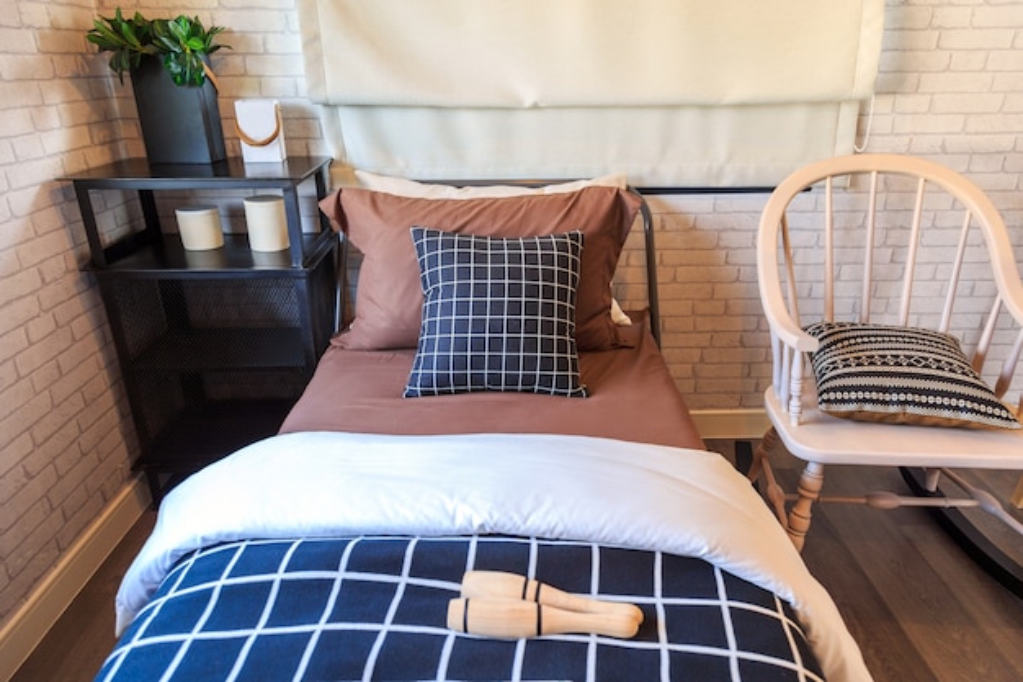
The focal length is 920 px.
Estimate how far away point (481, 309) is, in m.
1.887
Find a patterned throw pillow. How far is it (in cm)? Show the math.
Position in the image: (901, 378)
Endpoints: (814, 354), (1018, 422)
Apparent size = √((1018 - 814)² + (422 - 354)²) = 215 px
Physical size ≈ 43.6 cm
Distance from the camera = focal length × physical size / apparent size = 920 × 43.6 / 215 = 186.6 cm
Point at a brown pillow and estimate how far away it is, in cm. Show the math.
Position in the image: (474, 216)
Endpoints: (363, 262), (625, 239)
Apparent size = √((625 - 363)² + (262 - 239)²) = 263 px
Physical size ≈ 59.5 cm
Distance from the camera = focal length × physical size / apparent size = 920 × 59.5 / 263 = 208.1 cm
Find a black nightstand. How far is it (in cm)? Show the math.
Position in the image: (211, 314)
Endpoints: (201, 465), (221, 164)
Apparent size = √((221 - 201)² + (465 - 164)²) = 302 px
Physical size ≈ 76.4 cm
Distance from the camera = focal length × physical size / apparent size = 920 × 76.4 / 302 = 232.7 cm
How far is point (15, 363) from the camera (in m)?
1.928
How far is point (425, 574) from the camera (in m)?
1.416
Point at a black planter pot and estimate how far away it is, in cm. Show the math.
Position in the image: (177, 116)
Endpoints: (138, 67), (213, 162)
Apparent size = √((213 - 138)² + (162 - 67)²) = 121 px
Physical size ≈ 28.7 cm
Distance from the camera = focal length × physical size / apparent size = 920 × 28.7 / 121 = 218.2 cm
